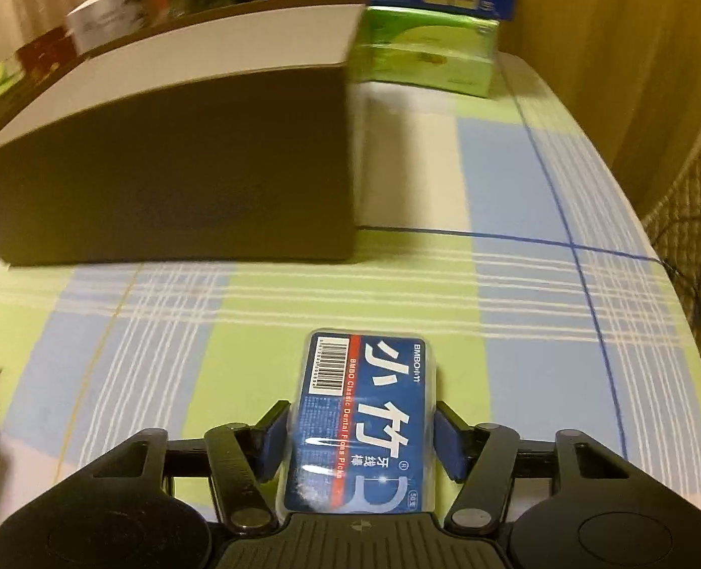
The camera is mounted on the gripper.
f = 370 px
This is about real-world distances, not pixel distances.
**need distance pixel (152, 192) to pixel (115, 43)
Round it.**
31 centimeters

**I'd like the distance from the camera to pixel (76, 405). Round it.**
17 centimeters

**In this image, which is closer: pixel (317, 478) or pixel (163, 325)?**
pixel (317, 478)

